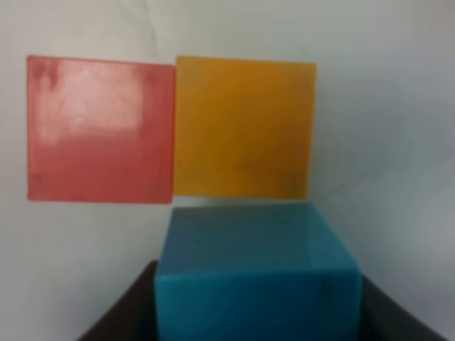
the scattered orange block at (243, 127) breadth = 4 centimetres
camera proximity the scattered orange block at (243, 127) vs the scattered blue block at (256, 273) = the scattered blue block
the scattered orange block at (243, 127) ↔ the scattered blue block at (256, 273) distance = 5 centimetres
